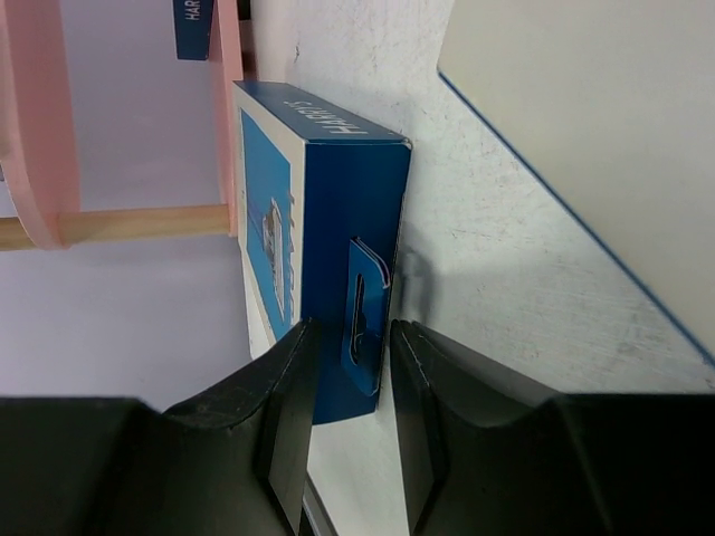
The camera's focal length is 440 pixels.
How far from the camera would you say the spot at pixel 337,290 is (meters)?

0.148 meters.

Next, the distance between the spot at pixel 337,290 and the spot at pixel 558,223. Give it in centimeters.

About 7.9 centimeters, straight-line.

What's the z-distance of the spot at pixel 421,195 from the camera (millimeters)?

That's 134 millimeters.

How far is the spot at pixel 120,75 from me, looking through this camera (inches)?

The spot at pixel 120,75 sits about 23.8 inches away.

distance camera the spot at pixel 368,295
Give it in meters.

0.136 meters.

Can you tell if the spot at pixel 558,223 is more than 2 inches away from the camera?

yes

